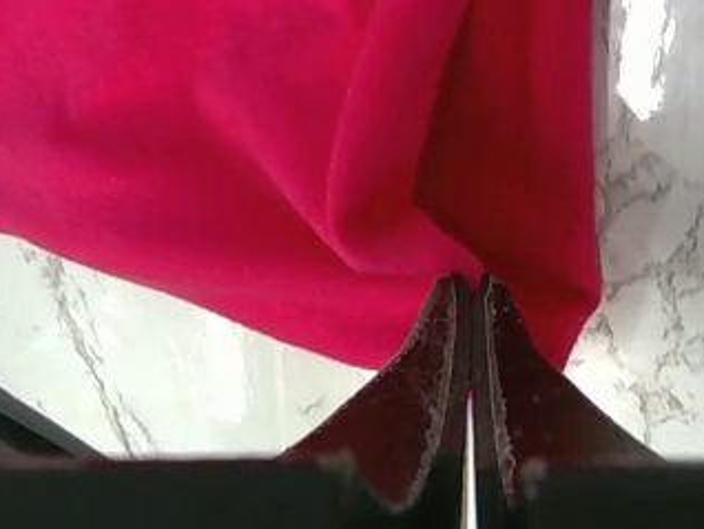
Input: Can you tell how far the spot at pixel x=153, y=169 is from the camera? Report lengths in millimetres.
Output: 212 millimetres.
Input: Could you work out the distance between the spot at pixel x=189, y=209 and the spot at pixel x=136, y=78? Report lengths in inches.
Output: 1.3 inches.
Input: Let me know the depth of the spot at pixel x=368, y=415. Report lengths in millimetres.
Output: 91 millimetres.
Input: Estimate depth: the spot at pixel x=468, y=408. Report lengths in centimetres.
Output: 9.6 centimetres.
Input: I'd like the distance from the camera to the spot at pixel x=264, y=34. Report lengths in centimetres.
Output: 18.0 centimetres.
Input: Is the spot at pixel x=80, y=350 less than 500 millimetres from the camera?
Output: Yes.
